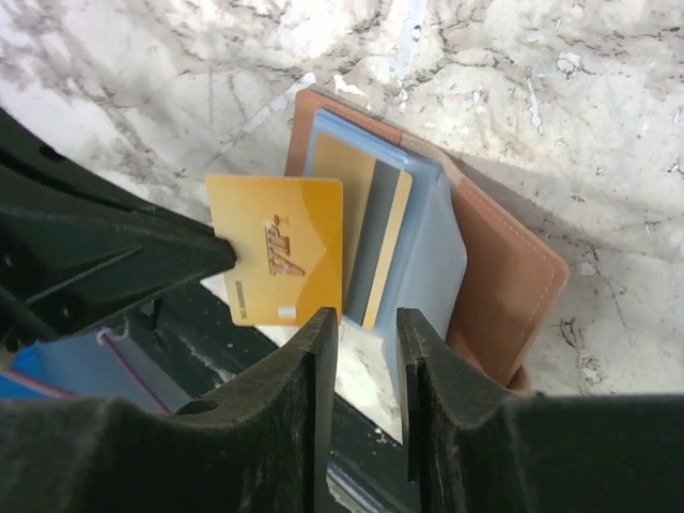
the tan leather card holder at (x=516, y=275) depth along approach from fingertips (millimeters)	10
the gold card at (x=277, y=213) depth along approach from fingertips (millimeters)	55
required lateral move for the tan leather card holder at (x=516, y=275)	right
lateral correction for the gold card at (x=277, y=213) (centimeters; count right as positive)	-3.8
